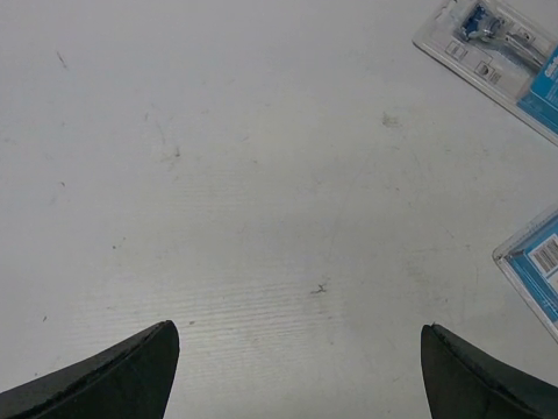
**Along the tool's pointing axis, how far past the tip is the Gillette blister pack located at <552, 82>?**
It's 33.3 cm.

**For alignment with the Gillette blister pack located at <552, 82>, is a rightward move of the end effector required?**
yes

